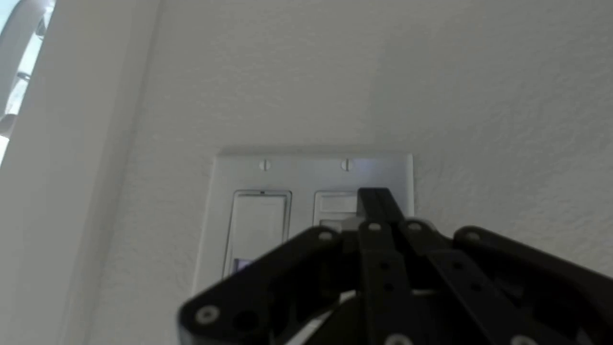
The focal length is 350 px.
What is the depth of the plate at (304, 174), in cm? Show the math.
Actual span: about 11.7 cm
Opposite edges: (202, 225), (403, 153)
Apparent span = sqrt((403 - 202)^2 + (225 - 153)^2) = 214 px
Distance from the camera = focal length * actual span / apparent span = 350 * 11.7 / 214 = 19.1 cm
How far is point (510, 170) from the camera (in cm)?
18.0
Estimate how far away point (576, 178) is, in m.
0.173
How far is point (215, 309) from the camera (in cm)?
8.7
